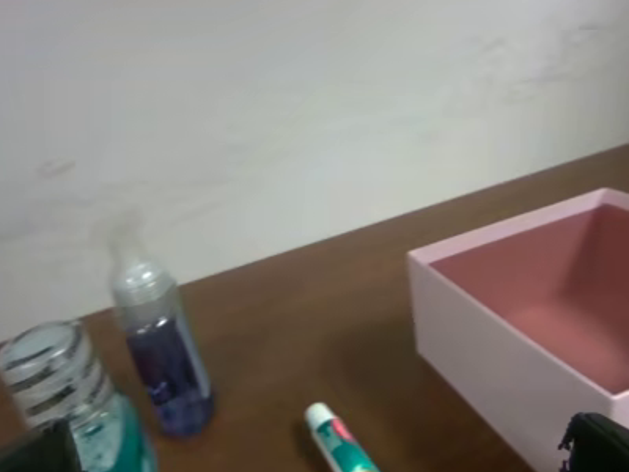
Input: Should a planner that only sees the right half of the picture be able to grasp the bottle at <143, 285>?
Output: No
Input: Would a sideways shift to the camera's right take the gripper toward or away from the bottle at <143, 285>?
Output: Away from
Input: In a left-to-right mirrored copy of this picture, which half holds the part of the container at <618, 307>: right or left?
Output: Left
